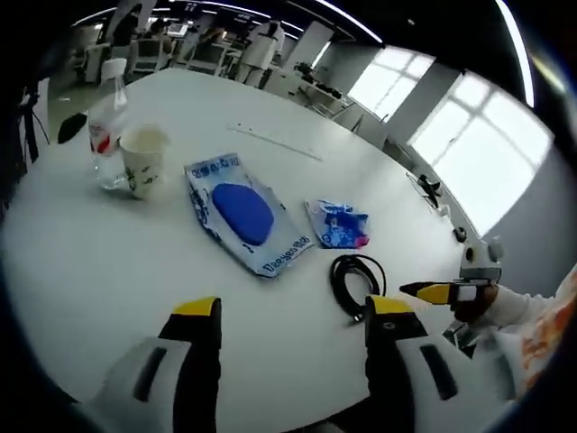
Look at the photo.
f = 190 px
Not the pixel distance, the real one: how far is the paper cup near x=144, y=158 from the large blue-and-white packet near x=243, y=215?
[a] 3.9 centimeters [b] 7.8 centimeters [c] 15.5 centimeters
[c]

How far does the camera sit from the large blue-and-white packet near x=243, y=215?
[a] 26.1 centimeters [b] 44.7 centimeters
[a]

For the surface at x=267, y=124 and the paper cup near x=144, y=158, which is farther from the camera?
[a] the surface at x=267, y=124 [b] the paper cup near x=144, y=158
[a]

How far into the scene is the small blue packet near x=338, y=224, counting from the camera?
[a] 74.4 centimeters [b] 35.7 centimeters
[b]

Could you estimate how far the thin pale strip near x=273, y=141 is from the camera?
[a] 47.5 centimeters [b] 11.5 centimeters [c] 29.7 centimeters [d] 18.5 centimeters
[a]

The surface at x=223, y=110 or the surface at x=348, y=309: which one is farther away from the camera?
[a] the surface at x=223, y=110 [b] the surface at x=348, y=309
[a]

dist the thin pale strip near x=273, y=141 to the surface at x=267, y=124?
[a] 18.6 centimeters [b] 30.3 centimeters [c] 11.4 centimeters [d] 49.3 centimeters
[c]

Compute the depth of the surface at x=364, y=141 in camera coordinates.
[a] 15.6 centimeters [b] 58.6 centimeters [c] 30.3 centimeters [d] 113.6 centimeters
[d]

